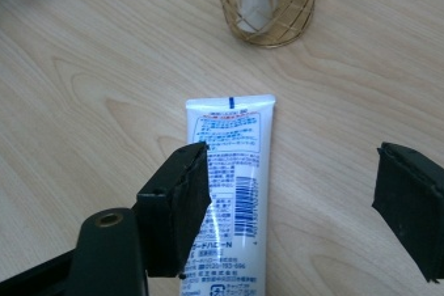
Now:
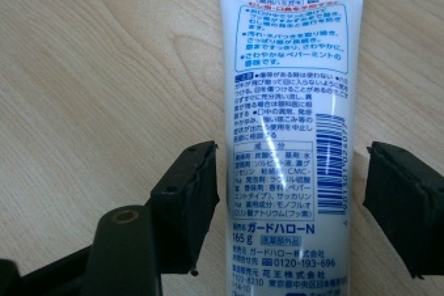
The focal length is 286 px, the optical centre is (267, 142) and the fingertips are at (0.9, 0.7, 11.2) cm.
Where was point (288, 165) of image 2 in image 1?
[217, 207]
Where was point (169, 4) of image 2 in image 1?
[157, 118]
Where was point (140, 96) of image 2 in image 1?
[134, 176]
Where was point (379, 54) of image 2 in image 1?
[288, 140]
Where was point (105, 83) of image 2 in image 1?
[111, 169]
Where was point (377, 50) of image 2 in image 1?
[286, 137]
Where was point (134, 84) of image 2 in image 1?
[130, 169]
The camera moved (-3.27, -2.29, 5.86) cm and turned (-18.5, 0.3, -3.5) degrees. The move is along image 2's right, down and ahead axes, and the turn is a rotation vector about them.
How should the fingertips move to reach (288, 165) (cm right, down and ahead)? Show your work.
Same point in image 1: (217, 207)
Lens distortion: small
With the camera's turn undone = (217, 207) rotated by (18.5, -0.3, 3.5) degrees = (215, 110)
Parallax in x = 215 - 288 = -73 px
Pixels from centre = 215 - 267 = -52 px
Depth = (focal length * move right - pixels from centre * move ahead) / parallax = (286 * (-3.27) - (-52) * 5.86) / (-73) = (-935.22 - (-304.72)) / (-73) = -630.5 / (-73) = 8.6 cm
Right of the camera = (x - centre x) * depth / focal length = (288 - 267) * 8.6 / 286 = 0.6 cm
Down from the camera = (y - centre y) * depth / focal length = (165 - 142) * 8.6 / 286 = 0.7 cm
Offset = (right, down, depth) - fingertips = (0.6, 0.7, 8.6) - (0.9, 0.7, 11.2) = (-0.3, 0.0, -2.6) cm
Between the fingers? yes
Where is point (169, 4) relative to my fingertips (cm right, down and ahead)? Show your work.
Same point in image 1: (157, 118)
Lens distortion: small
With the camera's turn undone = (157, 118) rotated by (18.5, -0.3, 3.5) degrees = (150, 11)
Parallax in x = 150 - 169 = -19 px
Pixels from centre = 150 - 267 = -117 px
Depth = (focal length * move right - pixels from centre * move ahead) / parallax = (286 * (-3.27) - (-117) * 5.86) / (-19) = (-935.22 - (-685.62)) / (-19) = -249.6 / (-19) = 13.1 cm
Right of the camera = (x - centre x) * depth / focal length = (169 - 267) * 13.1 / 286 = -4.5 cm
Down from the camera = (y - centre y) * depth / focal length = (4 - 142) * 13.1 / 286 = -6.3 cm
Offset = (right, down, depth) - fingertips = (-4.5, -6.3, 13.1) - (0.9, 0.7, 11.2) = (-5.4, -7.0, 1.9) cm
Between the fingers? no
